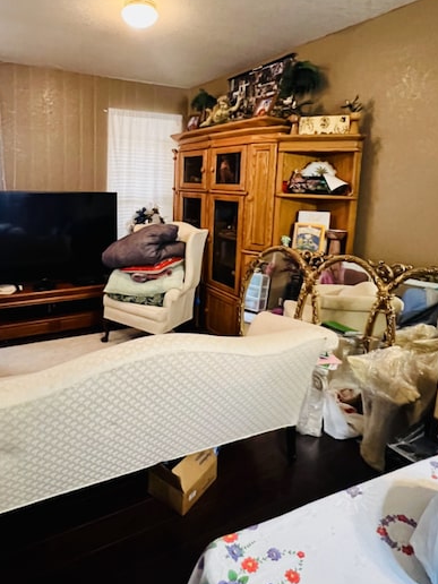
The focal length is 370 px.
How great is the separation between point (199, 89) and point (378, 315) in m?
2.86

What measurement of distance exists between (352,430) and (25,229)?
2.85 m

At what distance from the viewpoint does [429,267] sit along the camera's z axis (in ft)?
7.28

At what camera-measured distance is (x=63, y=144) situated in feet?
10.9

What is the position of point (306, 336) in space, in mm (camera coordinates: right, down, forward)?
(333, 157, 1586)

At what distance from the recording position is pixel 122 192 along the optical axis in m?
3.79

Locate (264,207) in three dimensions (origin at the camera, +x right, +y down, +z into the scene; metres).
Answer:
(0.32, -0.65, 2.74)

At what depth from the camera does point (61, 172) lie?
3404 mm

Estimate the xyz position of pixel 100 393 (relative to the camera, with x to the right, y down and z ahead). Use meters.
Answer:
(-0.36, 0.29, 1.13)

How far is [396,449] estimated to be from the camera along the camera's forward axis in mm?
1823

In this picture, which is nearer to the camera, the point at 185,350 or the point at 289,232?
the point at 185,350

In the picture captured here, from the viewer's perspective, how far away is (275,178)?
2607mm

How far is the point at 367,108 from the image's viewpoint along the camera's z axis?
235cm

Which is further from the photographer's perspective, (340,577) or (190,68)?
(190,68)

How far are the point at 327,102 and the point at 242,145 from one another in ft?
2.14

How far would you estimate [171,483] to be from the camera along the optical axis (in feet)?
5.31

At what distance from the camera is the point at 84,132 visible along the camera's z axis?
340 cm

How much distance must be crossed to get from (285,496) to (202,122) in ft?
9.70

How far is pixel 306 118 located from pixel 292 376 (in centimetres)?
171

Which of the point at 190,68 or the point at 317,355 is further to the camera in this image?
the point at 190,68

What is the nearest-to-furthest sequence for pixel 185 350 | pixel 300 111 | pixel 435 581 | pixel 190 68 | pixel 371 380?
pixel 435 581 < pixel 185 350 < pixel 371 380 < pixel 300 111 < pixel 190 68

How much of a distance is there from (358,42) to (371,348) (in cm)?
192

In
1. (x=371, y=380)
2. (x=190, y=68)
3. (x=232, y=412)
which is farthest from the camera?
(x=190, y=68)
